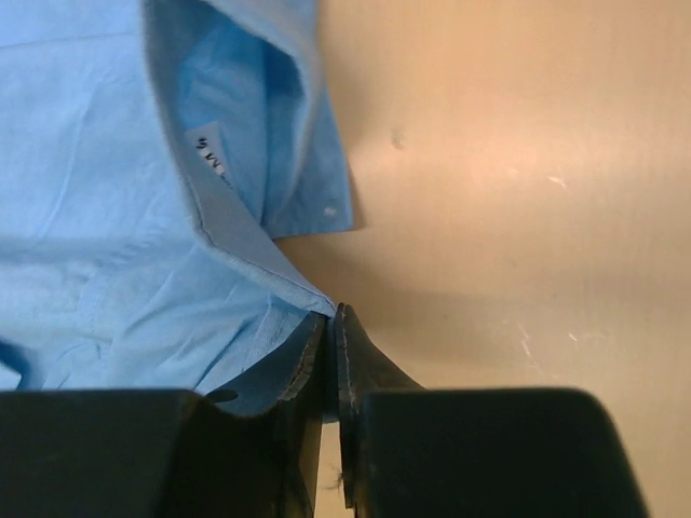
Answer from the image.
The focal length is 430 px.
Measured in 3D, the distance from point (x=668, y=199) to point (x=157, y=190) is 201 mm.
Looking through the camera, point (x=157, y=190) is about 184 mm away.
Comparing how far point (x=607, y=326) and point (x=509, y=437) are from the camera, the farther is point (x=607, y=326).
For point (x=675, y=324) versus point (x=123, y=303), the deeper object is point (x=123, y=303).
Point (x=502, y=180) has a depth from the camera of 163 mm.
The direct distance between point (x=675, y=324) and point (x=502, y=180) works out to 84 mm.
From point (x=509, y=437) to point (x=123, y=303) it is 190 mm.
